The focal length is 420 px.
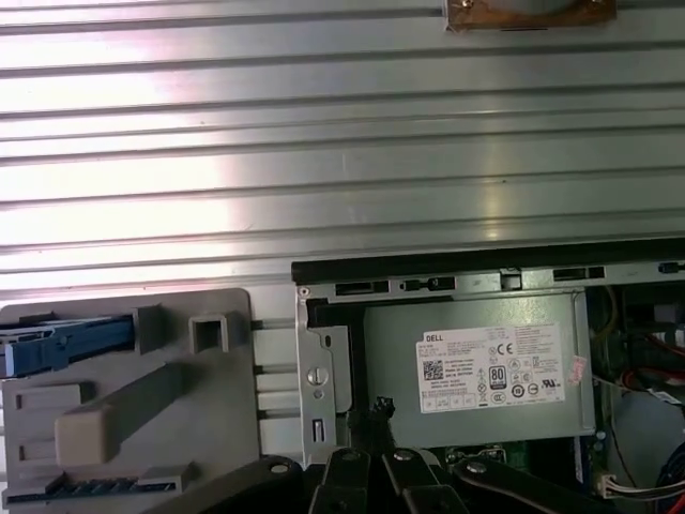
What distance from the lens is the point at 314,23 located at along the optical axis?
1.255 feet

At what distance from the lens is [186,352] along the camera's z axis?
36.9 centimetres

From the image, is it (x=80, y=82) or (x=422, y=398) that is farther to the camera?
(x=80, y=82)

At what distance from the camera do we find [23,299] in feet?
1.223

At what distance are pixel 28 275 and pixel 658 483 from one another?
1.816ft

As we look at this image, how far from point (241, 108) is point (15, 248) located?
0.238 m

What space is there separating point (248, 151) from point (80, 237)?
0.169 meters

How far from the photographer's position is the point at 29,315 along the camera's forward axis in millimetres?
364

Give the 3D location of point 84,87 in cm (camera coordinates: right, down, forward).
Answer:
(-23.4, -15.8, 37.8)

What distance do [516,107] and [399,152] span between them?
116 mm

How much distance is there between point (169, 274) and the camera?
1.234 feet

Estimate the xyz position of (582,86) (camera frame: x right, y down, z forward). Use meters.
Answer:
(0.223, -0.163, 0.389)

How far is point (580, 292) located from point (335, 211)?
0.704ft

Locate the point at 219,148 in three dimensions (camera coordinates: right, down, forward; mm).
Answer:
(-110, -102, 379)

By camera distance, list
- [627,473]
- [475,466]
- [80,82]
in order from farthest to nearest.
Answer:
[80,82], [627,473], [475,466]

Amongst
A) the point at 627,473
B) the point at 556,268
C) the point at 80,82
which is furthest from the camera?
the point at 80,82

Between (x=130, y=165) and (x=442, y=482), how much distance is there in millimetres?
375

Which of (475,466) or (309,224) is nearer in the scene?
(475,466)

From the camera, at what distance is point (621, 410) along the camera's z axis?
0.371 metres

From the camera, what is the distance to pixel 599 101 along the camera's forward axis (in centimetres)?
38.9

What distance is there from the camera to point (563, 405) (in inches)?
8.76

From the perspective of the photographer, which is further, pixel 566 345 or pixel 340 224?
pixel 340 224

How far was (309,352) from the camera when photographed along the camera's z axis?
8.16 inches
